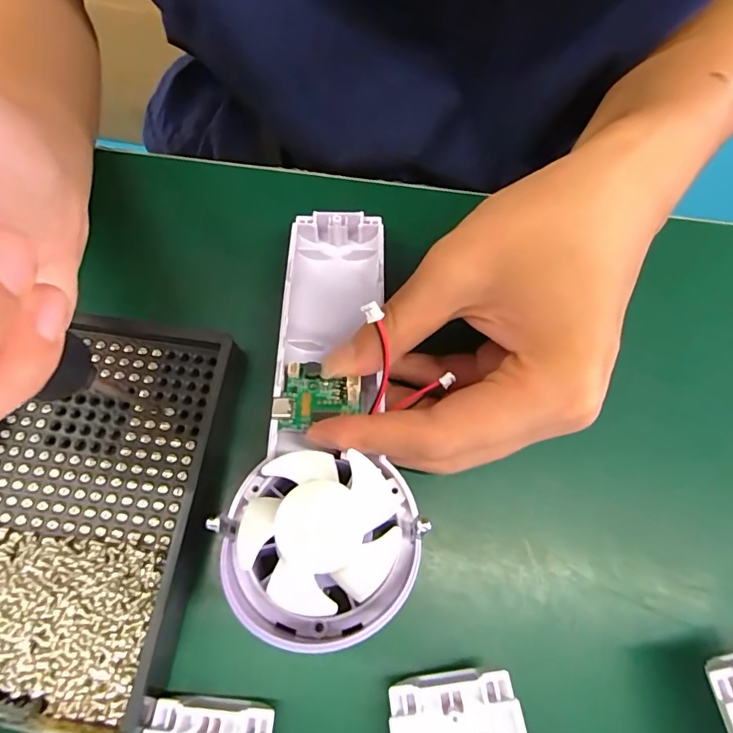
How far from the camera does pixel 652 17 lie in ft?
0.709

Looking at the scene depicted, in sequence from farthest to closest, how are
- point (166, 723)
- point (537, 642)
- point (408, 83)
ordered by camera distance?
point (408, 83) > point (537, 642) > point (166, 723)

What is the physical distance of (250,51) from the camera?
0.236 m

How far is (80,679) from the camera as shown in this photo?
6.08 inches

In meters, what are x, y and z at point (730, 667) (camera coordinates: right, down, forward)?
(0.121, 0.100, 0.157)

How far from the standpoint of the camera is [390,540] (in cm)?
13.9

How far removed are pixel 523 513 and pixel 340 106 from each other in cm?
24.5

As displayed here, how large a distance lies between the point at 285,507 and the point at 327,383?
54 mm

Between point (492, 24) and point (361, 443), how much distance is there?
0.235 meters

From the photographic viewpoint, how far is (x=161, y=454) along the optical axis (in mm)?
183

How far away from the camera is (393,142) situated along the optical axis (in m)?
0.300

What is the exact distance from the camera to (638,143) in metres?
0.164

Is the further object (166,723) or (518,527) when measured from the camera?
(518,527)

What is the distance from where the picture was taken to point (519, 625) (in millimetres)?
183

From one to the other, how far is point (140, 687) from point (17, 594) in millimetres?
55

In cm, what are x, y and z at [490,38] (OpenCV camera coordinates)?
(6.7, -17.8, 25.4)

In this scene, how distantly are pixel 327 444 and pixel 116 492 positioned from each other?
3.33 inches

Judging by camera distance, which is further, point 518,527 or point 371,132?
point 371,132

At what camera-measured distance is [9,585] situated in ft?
0.534

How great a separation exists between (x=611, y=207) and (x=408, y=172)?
7.13 inches

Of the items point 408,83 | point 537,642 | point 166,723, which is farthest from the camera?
point 408,83

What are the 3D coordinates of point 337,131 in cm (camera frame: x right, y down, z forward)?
(-1.8, -14.5, 28.9)

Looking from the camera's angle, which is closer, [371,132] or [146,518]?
[146,518]
